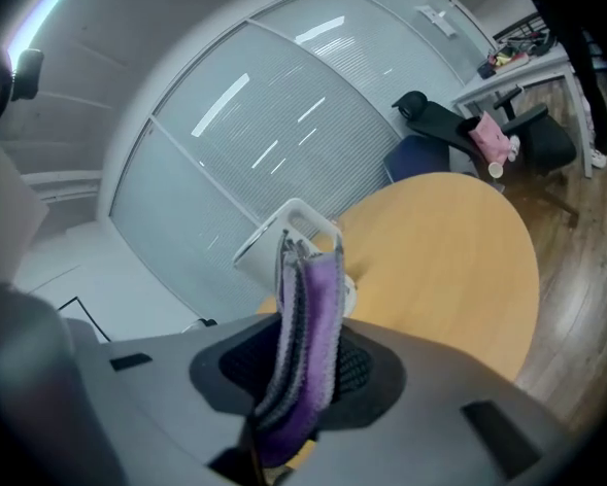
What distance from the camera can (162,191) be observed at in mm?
895

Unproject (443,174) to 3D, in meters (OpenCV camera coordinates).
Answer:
(0.438, -0.209, 0.360)

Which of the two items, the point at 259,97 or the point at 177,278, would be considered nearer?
the point at 259,97

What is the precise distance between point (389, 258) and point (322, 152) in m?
0.780

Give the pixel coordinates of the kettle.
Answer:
(301, 220)

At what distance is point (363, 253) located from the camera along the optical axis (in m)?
0.445

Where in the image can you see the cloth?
[308,323]

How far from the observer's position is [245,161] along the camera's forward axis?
0.860m

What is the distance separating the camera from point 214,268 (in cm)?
107.8

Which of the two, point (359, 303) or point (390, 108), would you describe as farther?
point (390, 108)

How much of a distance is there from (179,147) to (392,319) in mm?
1413

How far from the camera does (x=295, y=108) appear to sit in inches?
30.00

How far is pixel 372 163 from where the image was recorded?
865mm

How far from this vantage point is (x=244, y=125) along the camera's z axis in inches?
31.02

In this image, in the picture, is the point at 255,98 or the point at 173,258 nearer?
the point at 255,98

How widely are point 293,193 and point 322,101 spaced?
0.619 meters

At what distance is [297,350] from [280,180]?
94.1 centimetres

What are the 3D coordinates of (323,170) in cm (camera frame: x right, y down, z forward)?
(12.0, -44.2, 88.3)

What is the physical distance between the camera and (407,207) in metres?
0.419
